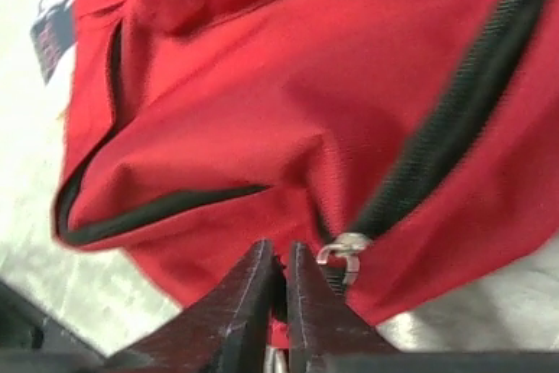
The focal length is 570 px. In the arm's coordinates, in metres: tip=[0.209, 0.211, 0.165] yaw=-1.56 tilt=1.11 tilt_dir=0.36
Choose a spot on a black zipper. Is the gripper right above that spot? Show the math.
Black zipper: pixel (171, 204)
Spot straight below the gripper: (473, 256)
Offset right in the image ~ -0.098 m
Offset up in the image ~ 0.022 m
Image right, in the arm's axes = (cos(yaw), sin(yaw)) = (cos(-1.56), sin(-1.56)) = (0.011, -1.000)
Image up, in the arm's axes = (-sin(yaw), cos(yaw)) = (1.000, 0.011)
Move = offset right * image right + offset up * image up = -0.098 * (0.011, -1.000) + 0.022 * (1.000, 0.011) = (0.021, 0.098) m
Goal = tip + move = (0.209, 0.211) + (0.021, 0.098) = (0.230, 0.309) m
Length of the move = sqrt(0.021**2 + 0.098**2) = 0.100 m
Lined up (within 0.02 m)? 0.100 >= 0.02, so no
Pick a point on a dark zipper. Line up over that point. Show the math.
Dark zipper: pixel (454, 125)
Spot straight below the gripper: (473, 256)
Offset right in the image ~ 0.040 m (measured parallel to the ground, though from here the point appears left of the landing spot)
Offset up in the image ~ 0.034 m
Image right, in the arm's axes = (cos(yaw), sin(yaw)) = (cos(-1.56), sin(-1.56)) = (0.011, -1.000)
Image up, in the arm's axes = (-sin(yaw), cos(yaw)) = (1.000, 0.011)
Move = offset right * image right + offset up * image up = 0.040 * (0.011, -1.000) + 0.034 * (1.000, 0.011) = (0.034, -0.040) m
Goal = tip + move = (0.209, 0.211) + (0.034, -0.040) = (0.243, 0.171) m
Length of the move = sqrt(0.034**2 + (-0.040)**2) = 0.052 m
Lined up to begin with (within 0.02 m)? 0.052 >= 0.02, so no
